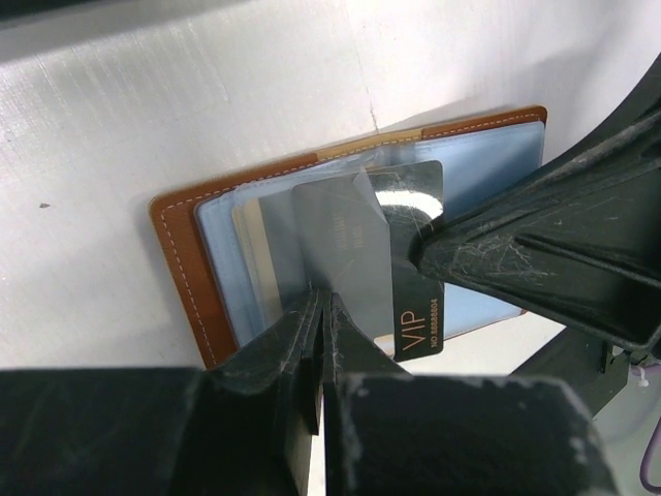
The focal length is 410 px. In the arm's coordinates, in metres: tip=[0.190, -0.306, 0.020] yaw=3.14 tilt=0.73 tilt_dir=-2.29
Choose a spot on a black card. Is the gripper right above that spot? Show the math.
Black card: pixel (413, 299)
Spot straight below the gripper: (309, 284)
Error right in the picture ≈ 0.040 m
Error up in the picture ≈ -0.010 m
Picture right, in the arm's axes = (cos(yaw), sin(yaw)) = (cos(3.14), sin(3.14)) = (-1.000, 0.002)
Picture up, in the arm's axes = (-sin(yaw), cos(yaw)) = (-0.002, -1.000)
Move = error right × picture right + error up × picture up = 0.040 × (-1.000, 0.002) + (-0.010) × (-0.002, -1.000) = (-0.040, 0.010) m
Goal = tip + move = (0.190, -0.306) + (-0.040, 0.010) = (0.150, -0.296) m
Length of the move = √((-0.040)² + 0.010²) = 0.041 m
Lined up (within 0.02 m)? 0.041 ≥ 0.02, so no
